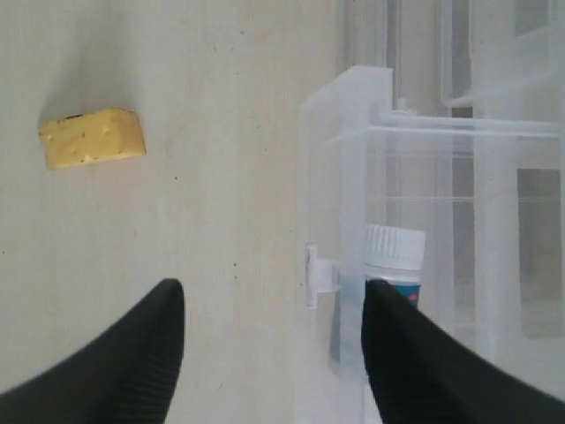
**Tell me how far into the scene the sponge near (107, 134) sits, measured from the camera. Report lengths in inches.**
Approximately 12.0 inches.

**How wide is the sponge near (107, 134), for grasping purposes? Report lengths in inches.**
The sponge near (107, 134): about 1.3 inches.

